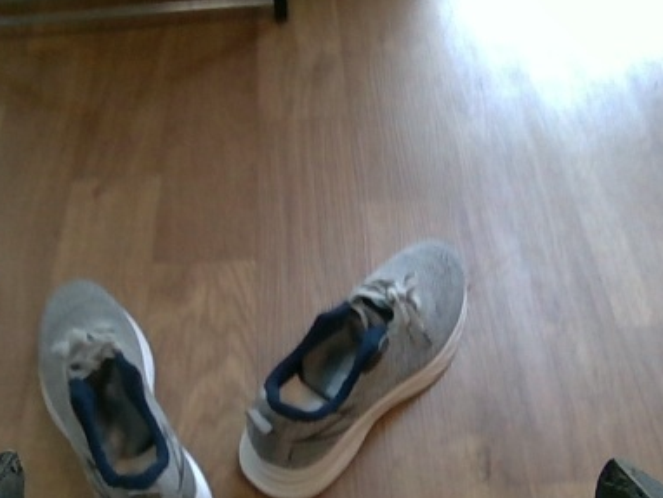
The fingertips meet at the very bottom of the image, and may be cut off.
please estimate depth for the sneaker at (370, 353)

Roughly 50.0 cm.

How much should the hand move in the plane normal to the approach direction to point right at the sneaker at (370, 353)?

Shift 7.5 cm right and 20.0 cm down.

